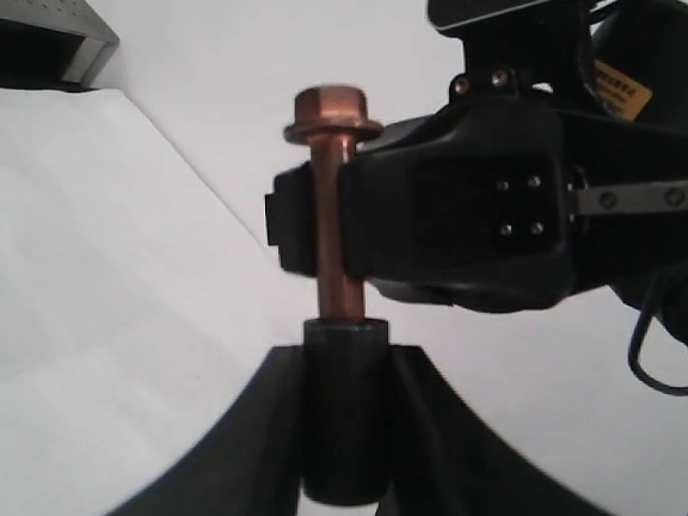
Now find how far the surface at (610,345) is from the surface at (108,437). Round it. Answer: Around 51 cm
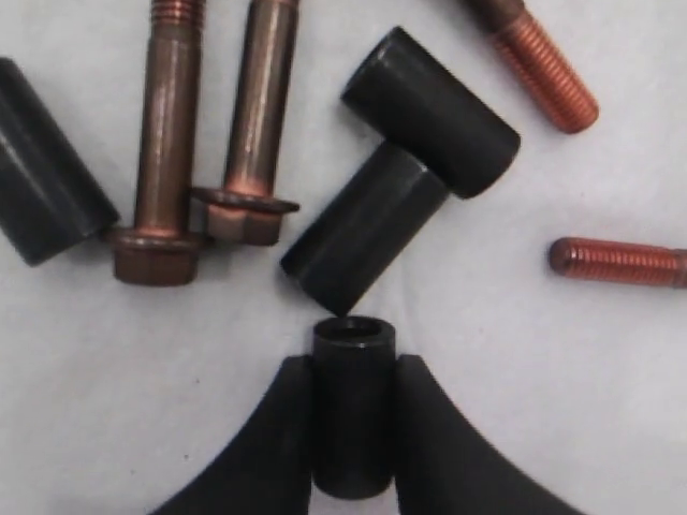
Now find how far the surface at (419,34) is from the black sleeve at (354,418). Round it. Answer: Around 8 cm
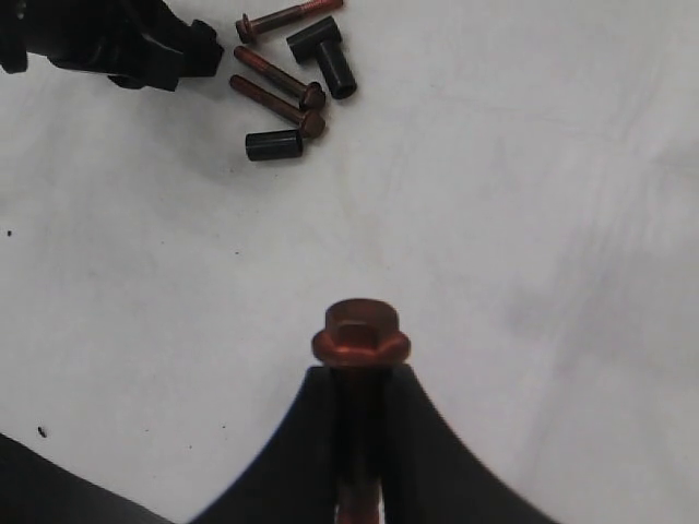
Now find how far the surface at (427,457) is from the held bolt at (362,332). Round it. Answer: Around 3 cm
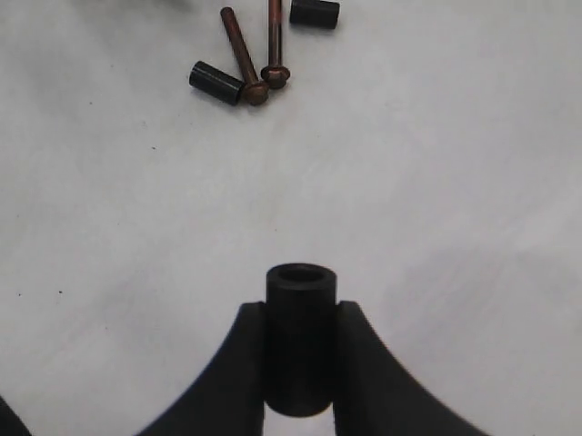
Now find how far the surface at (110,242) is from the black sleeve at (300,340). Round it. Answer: Around 22 cm
